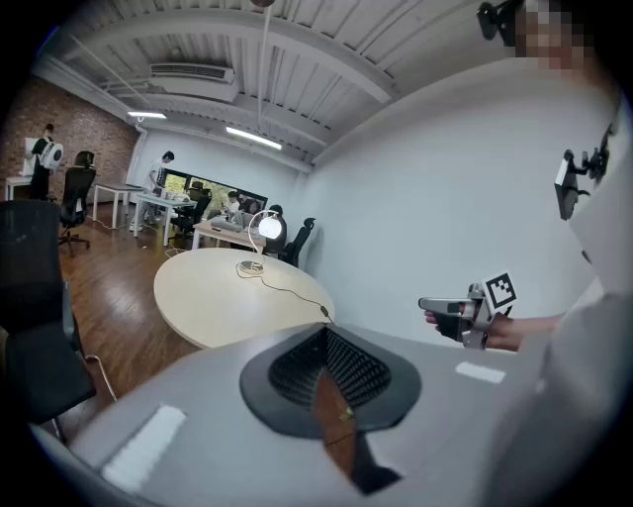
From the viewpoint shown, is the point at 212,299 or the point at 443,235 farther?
the point at 443,235

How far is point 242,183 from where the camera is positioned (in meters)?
3.655

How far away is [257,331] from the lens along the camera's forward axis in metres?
0.475

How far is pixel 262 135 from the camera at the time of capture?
126.09 inches

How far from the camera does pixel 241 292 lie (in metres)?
0.650

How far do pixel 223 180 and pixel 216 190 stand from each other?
1.080ft

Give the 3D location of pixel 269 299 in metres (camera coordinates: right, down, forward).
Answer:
(-0.245, 0.234, 0.690)

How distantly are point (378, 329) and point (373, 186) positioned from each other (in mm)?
1217

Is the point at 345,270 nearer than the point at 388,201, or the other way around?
the point at 388,201

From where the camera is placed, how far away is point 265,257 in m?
1.211

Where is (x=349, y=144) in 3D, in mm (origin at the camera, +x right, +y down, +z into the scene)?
(453, -1639, 1984)

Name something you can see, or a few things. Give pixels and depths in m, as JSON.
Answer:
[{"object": "lamp", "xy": [268, 227], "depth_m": 0.818}]

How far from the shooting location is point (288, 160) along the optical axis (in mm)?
3419

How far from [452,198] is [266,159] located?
14.393 feet

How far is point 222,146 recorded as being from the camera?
10.332 ft

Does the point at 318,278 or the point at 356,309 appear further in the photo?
the point at 318,278

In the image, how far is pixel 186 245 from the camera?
2.235m

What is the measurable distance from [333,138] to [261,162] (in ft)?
7.707
